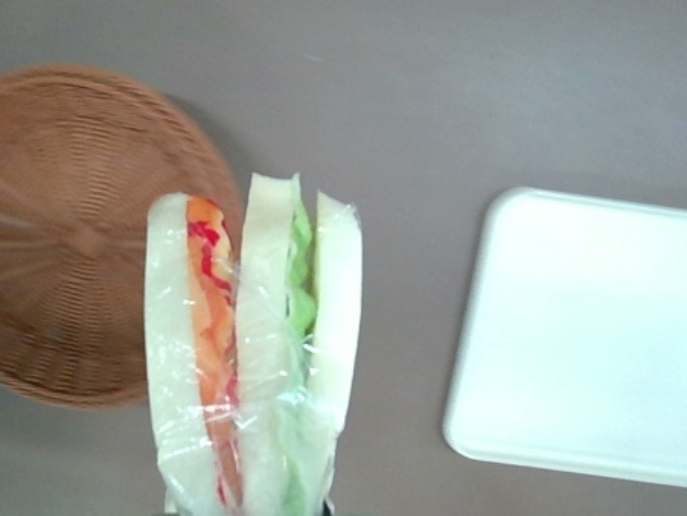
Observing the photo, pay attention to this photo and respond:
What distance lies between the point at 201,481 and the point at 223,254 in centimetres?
5.5

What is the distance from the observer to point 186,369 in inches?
5.12

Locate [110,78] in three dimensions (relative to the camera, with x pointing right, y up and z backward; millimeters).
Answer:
(-183, 141, -463)

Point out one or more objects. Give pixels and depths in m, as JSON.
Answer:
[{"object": "tray", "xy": [640, 343], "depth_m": 0.569}, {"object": "basket", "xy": [46, 229], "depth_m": 0.525}, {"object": "sandwich", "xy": [252, 381], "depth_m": 0.129}]

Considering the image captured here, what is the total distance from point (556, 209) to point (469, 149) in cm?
9.5

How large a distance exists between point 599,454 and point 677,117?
32.2 cm

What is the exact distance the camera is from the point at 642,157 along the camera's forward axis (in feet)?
1.771

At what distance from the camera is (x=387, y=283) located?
554mm

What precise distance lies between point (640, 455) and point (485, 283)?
9.52 inches

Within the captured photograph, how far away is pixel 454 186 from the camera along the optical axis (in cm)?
53.9

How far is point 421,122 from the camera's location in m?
0.528

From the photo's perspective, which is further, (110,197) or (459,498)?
(459,498)

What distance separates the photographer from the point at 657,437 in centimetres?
58.8

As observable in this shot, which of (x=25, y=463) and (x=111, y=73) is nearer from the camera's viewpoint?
(x=111, y=73)

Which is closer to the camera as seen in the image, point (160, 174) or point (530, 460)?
point (160, 174)

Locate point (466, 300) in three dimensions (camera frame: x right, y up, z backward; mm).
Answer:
(115, -40, -558)

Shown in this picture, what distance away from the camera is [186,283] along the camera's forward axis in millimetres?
140

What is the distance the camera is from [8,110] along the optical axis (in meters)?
0.485
